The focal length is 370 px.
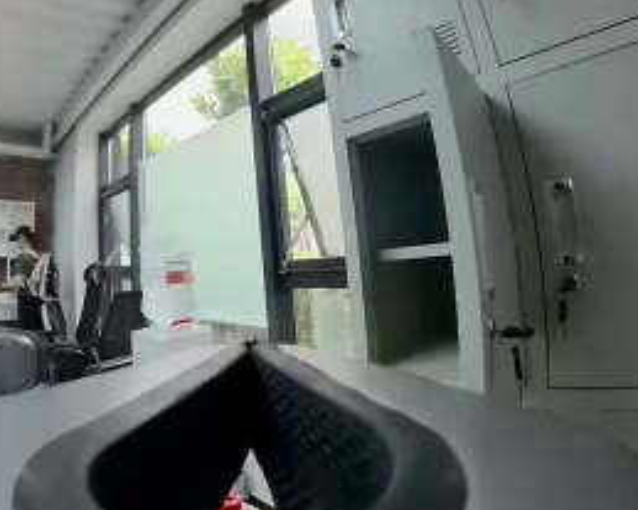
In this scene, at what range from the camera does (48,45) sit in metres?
2.092

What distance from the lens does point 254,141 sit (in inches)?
70.39

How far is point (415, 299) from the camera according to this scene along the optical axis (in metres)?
0.812

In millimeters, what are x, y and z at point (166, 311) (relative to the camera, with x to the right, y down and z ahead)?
(-658, 269, 1580)

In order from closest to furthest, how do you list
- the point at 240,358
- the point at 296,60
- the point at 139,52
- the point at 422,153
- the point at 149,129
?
the point at 240,358 < the point at 422,153 < the point at 296,60 < the point at 139,52 < the point at 149,129

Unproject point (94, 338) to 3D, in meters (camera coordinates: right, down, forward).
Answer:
(-1.507, 0.646, 2.341)

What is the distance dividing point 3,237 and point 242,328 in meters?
3.271

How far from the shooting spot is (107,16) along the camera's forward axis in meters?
1.948

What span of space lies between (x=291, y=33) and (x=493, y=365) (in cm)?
189.1

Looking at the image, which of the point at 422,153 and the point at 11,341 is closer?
the point at 11,341

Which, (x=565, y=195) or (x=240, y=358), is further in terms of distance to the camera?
(x=565, y=195)

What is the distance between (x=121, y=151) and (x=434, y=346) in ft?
11.102

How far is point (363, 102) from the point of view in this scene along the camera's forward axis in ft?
2.061

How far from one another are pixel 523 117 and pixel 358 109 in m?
0.282

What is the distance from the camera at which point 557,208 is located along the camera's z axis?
1.510 ft

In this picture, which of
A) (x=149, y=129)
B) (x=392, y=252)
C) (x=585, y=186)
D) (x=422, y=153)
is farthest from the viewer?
(x=149, y=129)

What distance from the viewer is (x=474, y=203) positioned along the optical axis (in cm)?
30.9

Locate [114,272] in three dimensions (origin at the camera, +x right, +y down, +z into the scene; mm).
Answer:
(-1860, 228, 3169)

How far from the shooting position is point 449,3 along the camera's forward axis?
0.499 meters

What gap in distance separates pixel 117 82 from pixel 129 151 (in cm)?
65.3

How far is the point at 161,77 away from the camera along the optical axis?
2437 mm

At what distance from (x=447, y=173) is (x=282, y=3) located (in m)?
1.930

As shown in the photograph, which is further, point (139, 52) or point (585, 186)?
point (139, 52)
